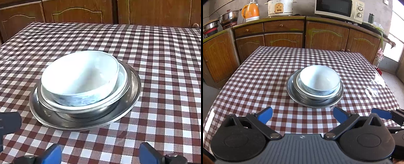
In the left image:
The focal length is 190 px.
The steel bowl seen at 73,112 has a depth from the camera of eleven inches.
Pixel 100,94 has a depth from the camera of eleven inches.
The wide steel plate seen at 125,97 has a depth from the camera of twelve inches.
The white plate seen at 121,81 has a depth from the camera of twelve inches.
Pixel 53,70 has a depth from the camera of thirteen inches.
Pixel 28,84 has a depth from the camera of seventeen inches.
